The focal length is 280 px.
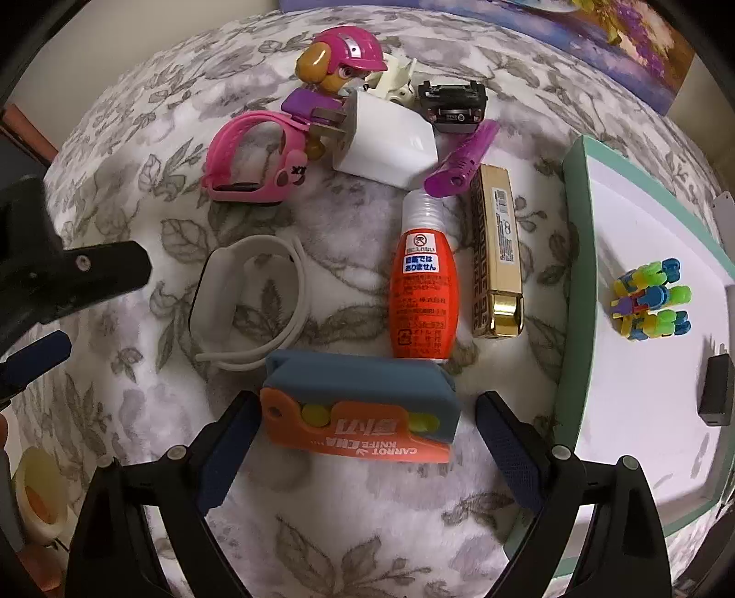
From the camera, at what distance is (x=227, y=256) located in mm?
100

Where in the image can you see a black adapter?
(715, 391)

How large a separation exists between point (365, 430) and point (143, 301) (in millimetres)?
147

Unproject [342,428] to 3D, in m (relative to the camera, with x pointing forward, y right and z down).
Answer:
(0.090, -0.008, 0.038)

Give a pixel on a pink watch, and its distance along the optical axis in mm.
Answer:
(251, 159), 142 mm

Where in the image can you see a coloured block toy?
[653, 299]

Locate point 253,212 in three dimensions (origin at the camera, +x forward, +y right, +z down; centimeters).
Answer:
(13.4, -6.0, -5.5)

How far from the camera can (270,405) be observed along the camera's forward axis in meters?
0.091

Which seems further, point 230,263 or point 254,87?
point 254,87

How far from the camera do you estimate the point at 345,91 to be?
0.105m

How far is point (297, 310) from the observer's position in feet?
0.344

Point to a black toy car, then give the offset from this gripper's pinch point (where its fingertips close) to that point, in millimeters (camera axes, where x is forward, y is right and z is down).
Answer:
(453, 106), offset (-30, 39, -133)

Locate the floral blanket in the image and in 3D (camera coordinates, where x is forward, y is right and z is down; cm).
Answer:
(331,529), at (10.3, -1.6, 9.9)

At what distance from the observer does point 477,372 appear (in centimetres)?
11.3

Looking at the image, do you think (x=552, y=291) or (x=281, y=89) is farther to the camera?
(x=281, y=89)

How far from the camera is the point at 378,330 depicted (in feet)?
0.390

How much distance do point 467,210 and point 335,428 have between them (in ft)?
0.376

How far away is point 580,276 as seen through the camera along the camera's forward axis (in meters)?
0.100

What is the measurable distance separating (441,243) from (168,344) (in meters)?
0.143

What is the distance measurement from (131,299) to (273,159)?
12.3 centimetres

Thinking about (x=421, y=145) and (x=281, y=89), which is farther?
(x=281, y=89)

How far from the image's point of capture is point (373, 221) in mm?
128

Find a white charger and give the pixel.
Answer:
(391,143)
